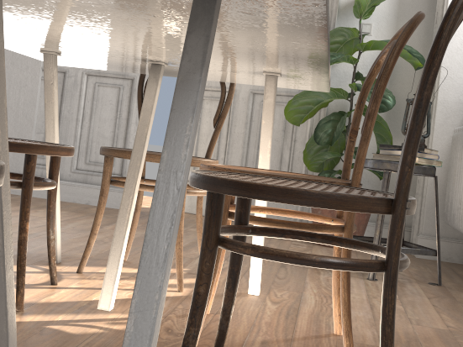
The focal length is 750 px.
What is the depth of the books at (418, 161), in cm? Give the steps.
Opposite edges: (373, 154), (442, 162)
True size ≈ 31.7 cm
Apparent size = √((442 − 373)² + (162 − 154)²) = 69 px
Distance from the camera = focal length × true size ÷ apparent size = 750 × 31.7 ÷ 69 = 344.6 cm
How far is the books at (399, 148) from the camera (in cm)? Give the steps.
Opposite edges: (378, 148), (437, 152)
True size ≈ 27.1 cm
Apparent size = √((437 − 378)² + (152 − 148)²) = 59 px
Distance from the camera = focal length × true size ÷ apparent size = 750 × 27.1 ÷ 59 = 344.5 cm
